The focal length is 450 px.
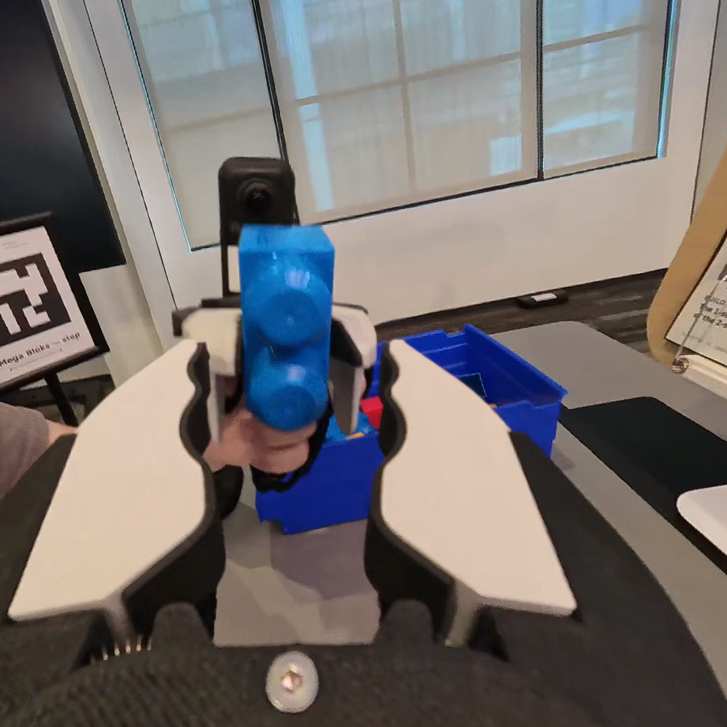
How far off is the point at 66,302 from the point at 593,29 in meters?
3.220

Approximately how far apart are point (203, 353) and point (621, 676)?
10.1cm

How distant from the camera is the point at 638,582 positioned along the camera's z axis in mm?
71

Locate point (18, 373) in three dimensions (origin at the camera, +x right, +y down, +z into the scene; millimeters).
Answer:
(-702, 22, 819)

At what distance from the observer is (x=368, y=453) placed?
1.340 feet

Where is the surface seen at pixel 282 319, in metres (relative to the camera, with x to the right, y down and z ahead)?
(-0.027, -0.014, 0.140)

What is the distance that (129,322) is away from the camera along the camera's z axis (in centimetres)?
260.7

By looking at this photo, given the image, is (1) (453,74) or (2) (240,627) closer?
(2) (240,627)

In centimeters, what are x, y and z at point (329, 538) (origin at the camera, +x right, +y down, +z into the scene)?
(-3.7, 16.8, 43.0)

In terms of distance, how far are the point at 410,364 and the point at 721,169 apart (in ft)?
1.301

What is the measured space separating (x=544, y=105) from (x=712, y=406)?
289.8 centimetres

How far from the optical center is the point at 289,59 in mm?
2566

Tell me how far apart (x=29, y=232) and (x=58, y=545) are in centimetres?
99.2

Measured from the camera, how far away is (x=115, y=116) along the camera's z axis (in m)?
2.389

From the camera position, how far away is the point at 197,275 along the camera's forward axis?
2821 mm

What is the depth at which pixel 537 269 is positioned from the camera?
124.93 inches

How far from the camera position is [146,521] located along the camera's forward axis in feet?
0.224

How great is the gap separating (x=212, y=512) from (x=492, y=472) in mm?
51

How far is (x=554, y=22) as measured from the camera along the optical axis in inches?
108.23
